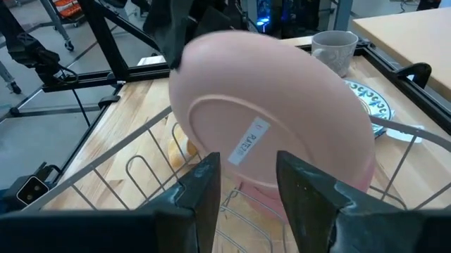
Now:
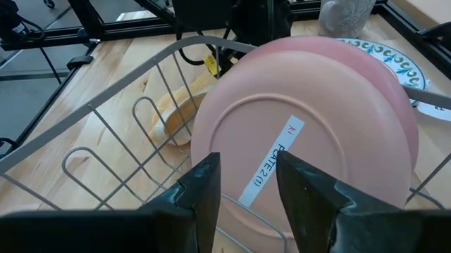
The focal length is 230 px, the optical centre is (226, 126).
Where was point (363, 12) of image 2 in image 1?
[346, 56]
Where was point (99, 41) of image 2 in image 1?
[124, 82]
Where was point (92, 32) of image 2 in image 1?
[119, 75]
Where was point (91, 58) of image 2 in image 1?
[119, 97]
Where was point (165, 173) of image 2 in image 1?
hidden
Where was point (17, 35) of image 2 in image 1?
[56, 80]
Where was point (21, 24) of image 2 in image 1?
[60, 70]
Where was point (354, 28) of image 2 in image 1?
[340, 69]
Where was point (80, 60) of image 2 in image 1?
[109, 99]
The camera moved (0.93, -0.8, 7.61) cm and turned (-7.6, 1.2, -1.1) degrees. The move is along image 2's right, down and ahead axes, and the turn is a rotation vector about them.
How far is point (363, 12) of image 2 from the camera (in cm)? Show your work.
Match in image 1: (346, 56)
Lens distortion: small
With the camera's turn undone = (346, 56) rotated by (7.6, -1.2, 1.1) degrees = (347, 24)
Disparity in x = 347 - 363 = -16 px
Pixels from centre = 347 - 226 = 121 px
Depth = (focal length * move right - pixels from centre * move ahead) / disparity = (230 * 0.93 - 121 * 7.61) / (-16) = (213.9 - 920.81) / (-16) = -706.91 / (-16) = 44.2 cm
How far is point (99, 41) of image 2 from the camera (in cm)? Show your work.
Match in image 1: (124, 82)
Lens distortion: small
With the camera's turn undone = (124, 82) rotated by (7.6, -1.2, 1.1) degrees = (116, 47)
Disparity in x = 116 - 99 = 17 px
Pixels from centre = 116 - 226 = -110 px
Depth = (focal length * move right - pixels from centre * move ahead) / disparity = (230 * 0.93 - (-110) * 7.61) / 17 = (213.9 - (-837.1)) / 17 = 1051 / 17 = 61.8 cm
